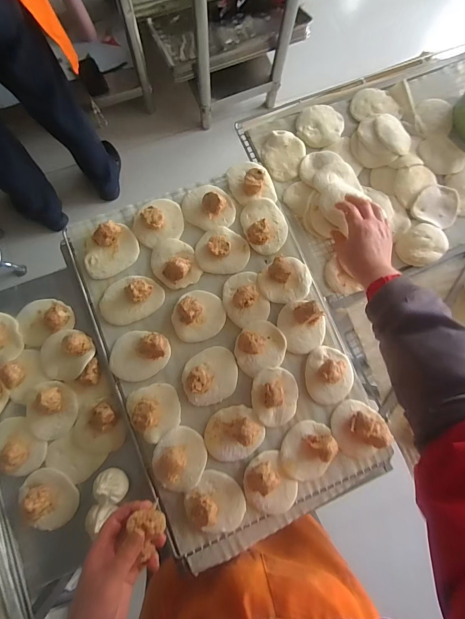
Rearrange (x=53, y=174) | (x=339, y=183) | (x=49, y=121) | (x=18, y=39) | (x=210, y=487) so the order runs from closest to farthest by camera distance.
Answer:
(x=210, y=487) < (x=339, y=183) < (x=18, y=39) < (x=49, y=121) < (x=53, y=174)

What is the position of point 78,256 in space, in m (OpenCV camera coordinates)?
(-0.282, -0.098, 0.589)

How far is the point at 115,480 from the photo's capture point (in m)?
0.528

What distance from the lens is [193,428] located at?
0.545 m

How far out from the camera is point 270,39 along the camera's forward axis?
1248mm

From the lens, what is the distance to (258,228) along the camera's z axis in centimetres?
57.6

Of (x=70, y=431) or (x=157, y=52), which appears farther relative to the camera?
(x=157, y=52)

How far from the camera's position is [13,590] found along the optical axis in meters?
0.491

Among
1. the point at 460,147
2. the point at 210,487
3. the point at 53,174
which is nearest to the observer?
the point at 210,487

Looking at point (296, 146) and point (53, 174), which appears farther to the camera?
point (53, 174)

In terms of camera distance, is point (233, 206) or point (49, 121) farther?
point (49, 121)

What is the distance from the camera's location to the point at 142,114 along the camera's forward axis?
152.8cm

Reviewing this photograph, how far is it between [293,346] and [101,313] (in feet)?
1.132

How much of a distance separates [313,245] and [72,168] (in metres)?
1.124

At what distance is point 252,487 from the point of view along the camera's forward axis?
525 mm

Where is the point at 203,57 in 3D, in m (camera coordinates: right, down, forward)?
(-0.100, -0.877, 1.113)

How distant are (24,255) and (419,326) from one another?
1.461 metres

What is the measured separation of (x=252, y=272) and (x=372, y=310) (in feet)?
0.726

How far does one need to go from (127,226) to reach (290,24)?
1.068 meters

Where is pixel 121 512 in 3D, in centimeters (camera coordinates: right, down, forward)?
(-13.7, 25.0, 40.1)

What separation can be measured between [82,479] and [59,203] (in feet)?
3.793

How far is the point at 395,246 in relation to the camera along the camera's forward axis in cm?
63.1

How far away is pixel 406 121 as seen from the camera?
0.670 m
